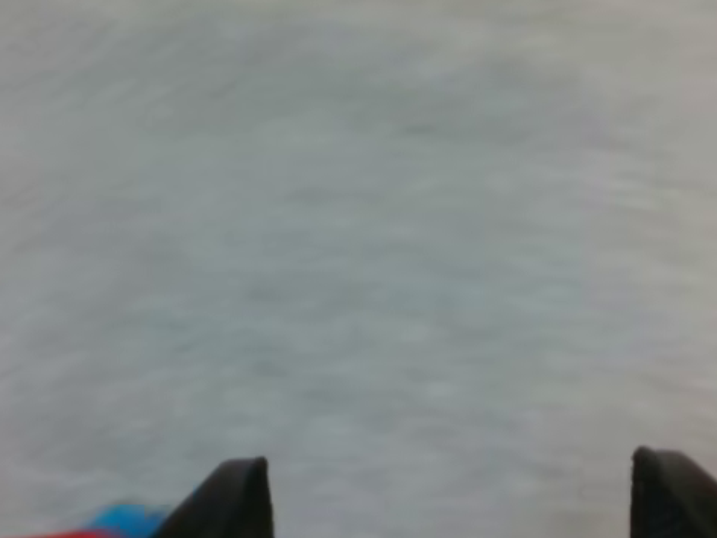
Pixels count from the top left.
If I drew a straight line from the surface at (205, 327) to the surface at (486, 170), how long would it be? 0.114 meters.
Taking the surface at (603, 365) as the closer one, how much farther is the surface at (382, 99)? 0.053 meters.
If I'm looking through this camera, how far away is the surface at (505, 29)? 0.361 meters.
Is the surface at (205, 327) nearer than 0.75 meters to the camera or not? Yes.
camera to the surface at (533, 309) distance pls 0.308 meters.
